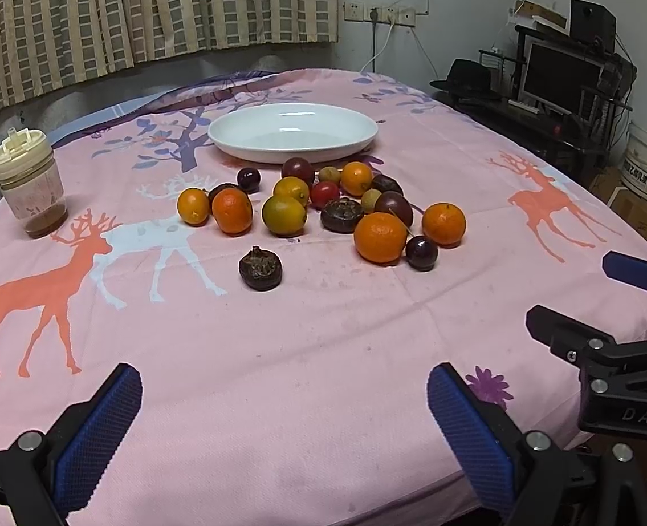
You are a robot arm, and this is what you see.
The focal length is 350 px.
the surface at (307, 450) further from lens than the surface at (101, 123)
Format: JSON
Answer: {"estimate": false}
Who is nearer to the camera, the surface at (15, 241) or the surface at (374, 294)? Format: JSON
Answer: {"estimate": "surface at (374, 294)"}
What is the depth value of the surface at (81, 474), in centimeters? Format: JSON
Answer: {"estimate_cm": 5.7}
i need the depth for the surface at (265, 351)
[centimeters] Format: JSON
Answer: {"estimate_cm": 22.3}
